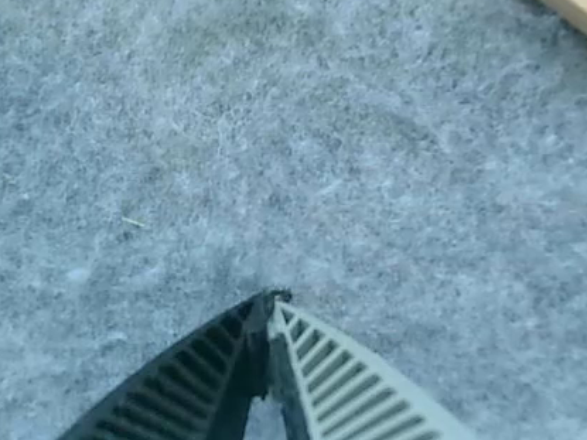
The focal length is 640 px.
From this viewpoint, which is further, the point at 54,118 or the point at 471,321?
the point at 54,118

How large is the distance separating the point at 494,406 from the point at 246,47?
0.301 ft

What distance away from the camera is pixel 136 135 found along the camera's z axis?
0.149m

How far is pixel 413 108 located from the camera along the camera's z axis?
0.133 metres

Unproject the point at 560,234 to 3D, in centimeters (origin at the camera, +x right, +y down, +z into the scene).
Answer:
(5.2, 0.3, 12.4)

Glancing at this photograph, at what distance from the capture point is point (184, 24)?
148 mm

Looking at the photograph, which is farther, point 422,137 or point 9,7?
point 9,7

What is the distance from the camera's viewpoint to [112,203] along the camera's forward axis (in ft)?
0.488

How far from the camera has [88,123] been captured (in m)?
0.152

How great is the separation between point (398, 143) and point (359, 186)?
0.039 ft

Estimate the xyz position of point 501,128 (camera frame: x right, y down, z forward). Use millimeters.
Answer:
(42, -18, 129)

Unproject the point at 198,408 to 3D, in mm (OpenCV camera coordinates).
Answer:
(-15, 29, 98)

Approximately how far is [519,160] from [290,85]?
5.0cm

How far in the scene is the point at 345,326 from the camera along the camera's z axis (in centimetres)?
13.4

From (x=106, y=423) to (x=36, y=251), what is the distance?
0.073 meters

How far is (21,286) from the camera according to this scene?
0.153 metres

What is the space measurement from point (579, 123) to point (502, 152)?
0.049 ft

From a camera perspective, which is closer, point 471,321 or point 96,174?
point 471,321

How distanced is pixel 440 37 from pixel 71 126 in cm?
8.8

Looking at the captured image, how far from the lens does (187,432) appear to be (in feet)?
0.304

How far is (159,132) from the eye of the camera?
0.483ft
